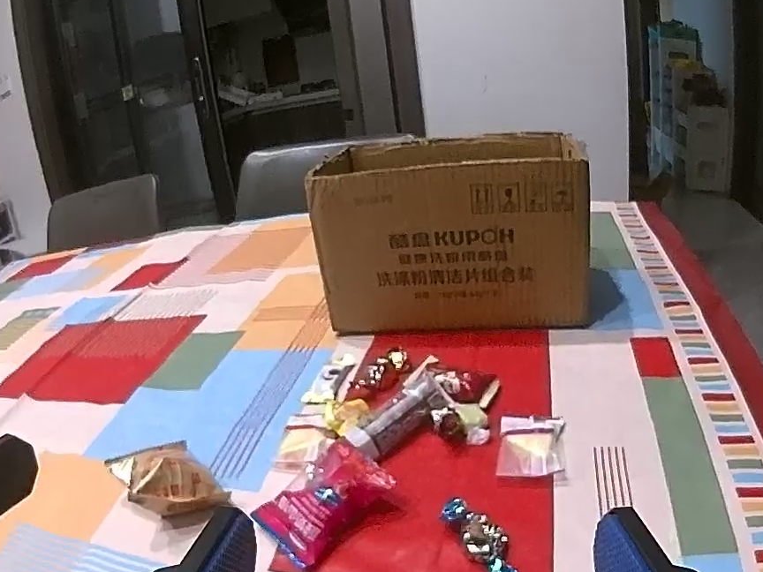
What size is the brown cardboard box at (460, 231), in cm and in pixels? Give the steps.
Real span ≈ 23.1 cm
Edge pixels: (314, 236), (588, 228)
Span in pixels = √((588 - 314)² + (236 - 228)²) = 274 px
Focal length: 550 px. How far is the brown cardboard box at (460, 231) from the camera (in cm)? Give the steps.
Distance from the camera = focal length · real span / span in pixels = 550 · 23.1 / 274 = 46.4 cm
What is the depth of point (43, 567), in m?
0.291
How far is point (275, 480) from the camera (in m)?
0.353
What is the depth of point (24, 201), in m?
1.824
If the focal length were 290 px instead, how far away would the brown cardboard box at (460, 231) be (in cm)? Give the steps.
Distance from the camera = focal length · real span / span in pixels = 290 · 23.1 / 274 = 24.4 cm
